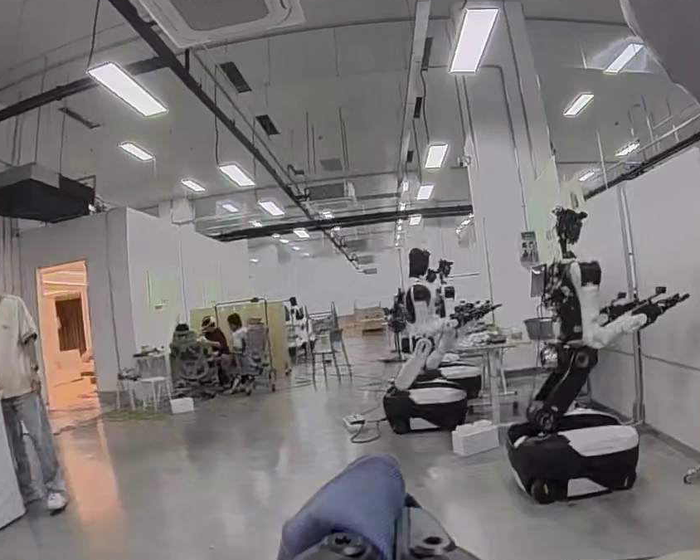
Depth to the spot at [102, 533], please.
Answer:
Around 2292 millimeters
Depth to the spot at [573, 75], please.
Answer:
Around 7085 millimeters
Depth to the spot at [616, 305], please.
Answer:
Around 2377 millimeters
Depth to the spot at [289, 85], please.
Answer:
Around 7527 millimeters
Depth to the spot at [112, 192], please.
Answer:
Around 8272 millimeters
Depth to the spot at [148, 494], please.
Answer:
Around 3008 millimeters
